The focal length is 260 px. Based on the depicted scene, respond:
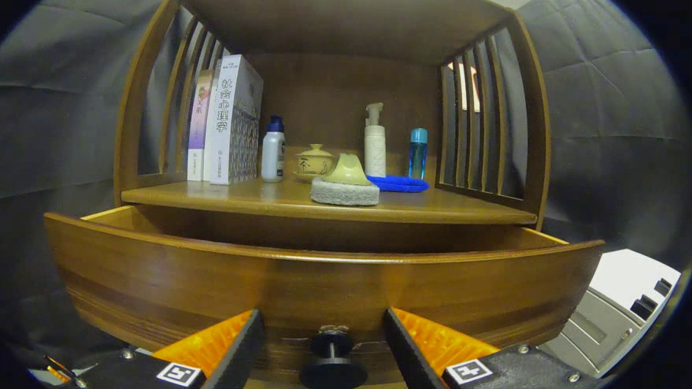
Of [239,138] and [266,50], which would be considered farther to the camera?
[266,50]

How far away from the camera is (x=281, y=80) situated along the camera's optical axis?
55.9cm

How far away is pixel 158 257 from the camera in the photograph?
0.418ft

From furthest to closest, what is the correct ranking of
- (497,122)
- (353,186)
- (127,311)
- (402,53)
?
(402,53)
(497,122)
(353,186)
(127,311)

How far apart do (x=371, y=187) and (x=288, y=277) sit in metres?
0.17

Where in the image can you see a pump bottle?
[374, 142]

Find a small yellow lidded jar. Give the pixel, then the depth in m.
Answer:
(313, 161), 0.467 m

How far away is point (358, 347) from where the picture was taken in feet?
0.47

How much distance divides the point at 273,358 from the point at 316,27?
1.956ft

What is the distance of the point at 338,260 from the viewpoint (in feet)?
0.45

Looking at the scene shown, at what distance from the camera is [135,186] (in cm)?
25.6

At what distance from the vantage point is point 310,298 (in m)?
0.14

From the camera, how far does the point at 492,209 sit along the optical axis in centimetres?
30.0

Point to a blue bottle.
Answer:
[417,152]

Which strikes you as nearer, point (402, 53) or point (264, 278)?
point (264, 278)

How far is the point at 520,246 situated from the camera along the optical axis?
26.4 cm

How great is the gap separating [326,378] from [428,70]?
724 millimetres

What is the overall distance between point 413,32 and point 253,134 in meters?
0.41

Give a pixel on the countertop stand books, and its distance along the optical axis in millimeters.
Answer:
[232,118], 359 millimeters

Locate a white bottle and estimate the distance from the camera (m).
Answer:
(274,150), 0.441 m

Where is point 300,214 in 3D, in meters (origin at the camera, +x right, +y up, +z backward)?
(-0.045, -0.023, -0.252)

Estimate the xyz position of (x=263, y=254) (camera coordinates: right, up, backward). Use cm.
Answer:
(-4.5, -3.8, -13.3)
